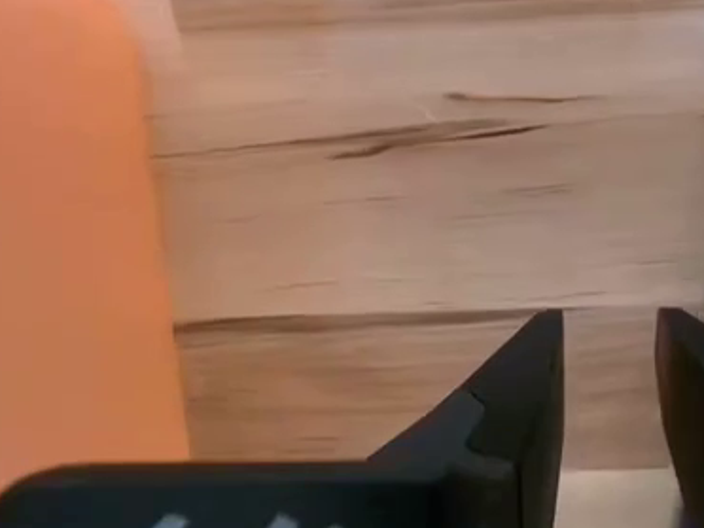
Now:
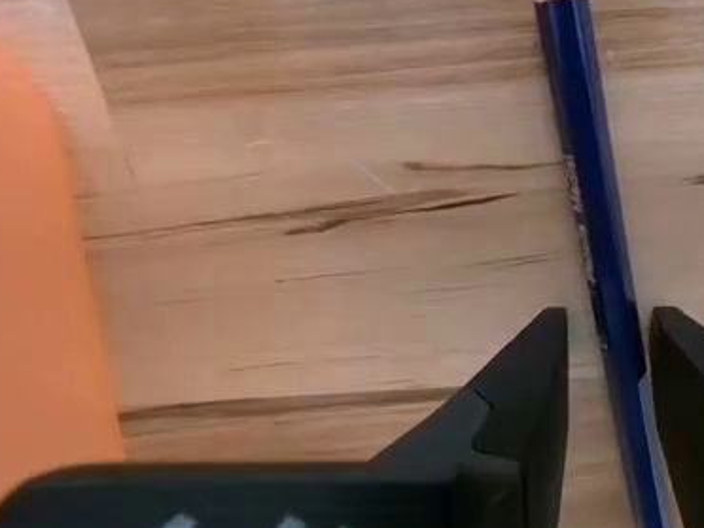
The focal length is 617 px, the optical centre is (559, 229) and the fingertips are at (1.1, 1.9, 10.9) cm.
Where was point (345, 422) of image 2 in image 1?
[382, 341]
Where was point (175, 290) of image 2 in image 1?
[232, 209]
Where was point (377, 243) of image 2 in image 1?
[416, 169]
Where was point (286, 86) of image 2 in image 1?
[341, 17]
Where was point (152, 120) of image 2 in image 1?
[219, 46]
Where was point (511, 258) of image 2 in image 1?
[541, 186]
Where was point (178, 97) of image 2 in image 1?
[243, 25]
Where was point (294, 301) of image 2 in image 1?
[339, 224]
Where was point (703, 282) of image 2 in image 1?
out of view
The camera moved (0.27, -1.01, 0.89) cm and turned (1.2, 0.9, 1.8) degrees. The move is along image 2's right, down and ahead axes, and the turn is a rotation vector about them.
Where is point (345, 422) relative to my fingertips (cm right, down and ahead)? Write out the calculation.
Match in image 1: (382, 341)
Lens distortion: small
With the camera's turn undone = (382, 341) rotated by (-1.2, -0.9, -1.8) degrees = (375, 361)
Parallax in y = 361 − 422 = -61 px
Pixels from centre = 361 − 229 = 132 px
Depth = (focal length × move down − pixels from centre × move ahead) / parallax = (617 × (-1.01) − 132 × 0.89) / (-61) = (-623.17 − 117.48) / (-61) = -740.65 / (-61) = 12.1 cm
Right of the camera = (x − centre x) × depth / focal length = (345 − 559) × 12.1 / 617 = -4.2 cm
Down from the camera = (y − centre y) × depth / focal length = (422 − 229) × 12.1 / 617 = 3.8 cm
From the fingertips = (right, down, depth) − fingertips = (-4.2, 3.8, 12.1) − (1.1, 1.9, 10.9) = (-5.3, 1.9, 1.2) cm
Between the fingers? no
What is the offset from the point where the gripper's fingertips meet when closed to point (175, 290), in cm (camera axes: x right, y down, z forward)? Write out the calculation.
Match in image 1: (232, 209)
Lens distortion: small
With the camera's turn undone = (232, 209) rotated by (-1.2, -0.9, -1.8) degrees = (219, 232)
Parallax in y = 232 − 290 = -58 px
Pixels from centre = 232 − 229 = 3 px
Depth = (focal length × move down − pixels from centre × move ahead) / parallax = (617 × (-1.01) − 3 × 0.89) / (-58) = (-623.17 − 2.67) / (-58) = -625.84 / (-58) = 10.8 cm
Right of the camera = (x − centre x) × depth / focal length = (175 − 559) × 10.8 / 617 = -6.7 cm
Down from the camera = (y − centre y) × depth / focal length = (290 − 229) × 10.8 / 617 = 1.1 cm
From the fingertips = (right, down, depth) − fingertips = (-6.7, 1.1, 10.8) − (1.1, 1.9, 10.9) = (-7.8, -0.8, -0.1) cm
Between the fingers? no
